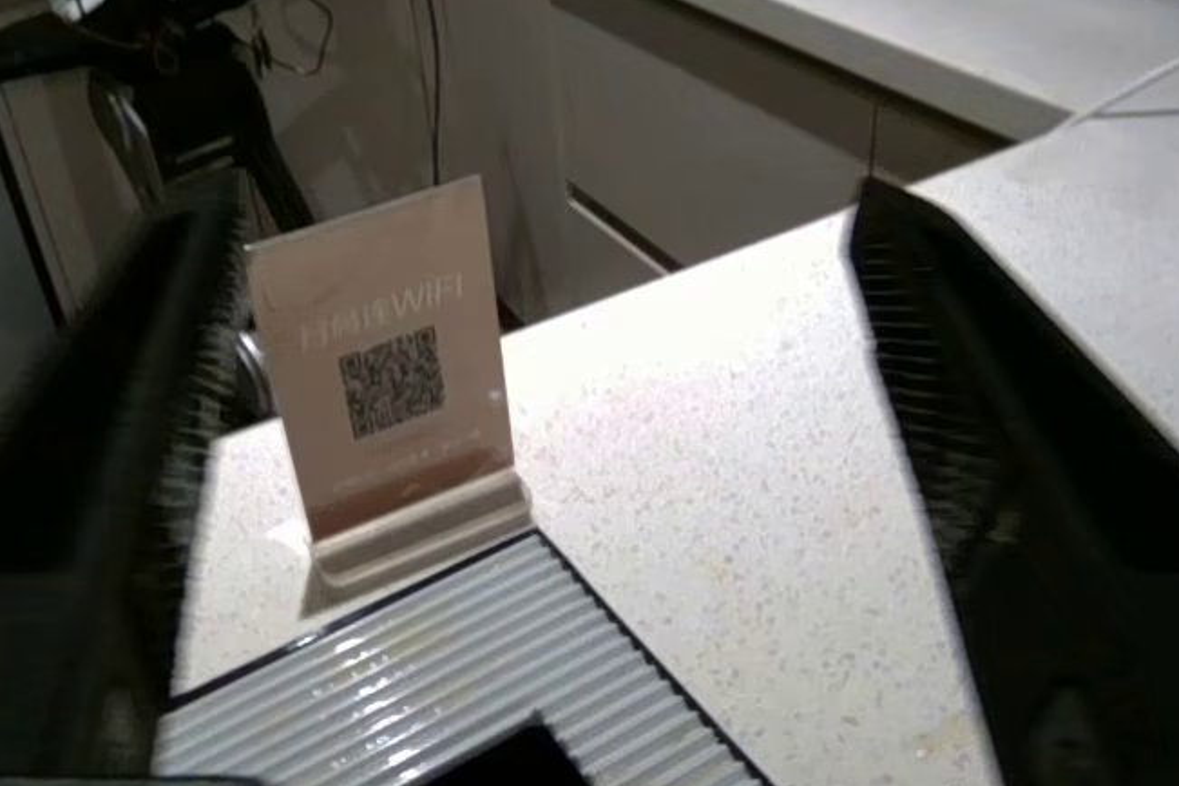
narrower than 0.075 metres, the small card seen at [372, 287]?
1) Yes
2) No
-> 2
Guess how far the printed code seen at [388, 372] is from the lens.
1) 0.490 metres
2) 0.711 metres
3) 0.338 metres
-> 1
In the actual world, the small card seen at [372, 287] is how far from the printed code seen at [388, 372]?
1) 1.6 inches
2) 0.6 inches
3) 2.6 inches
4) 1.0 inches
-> 1
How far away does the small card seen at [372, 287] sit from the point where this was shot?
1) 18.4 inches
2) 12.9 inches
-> 1
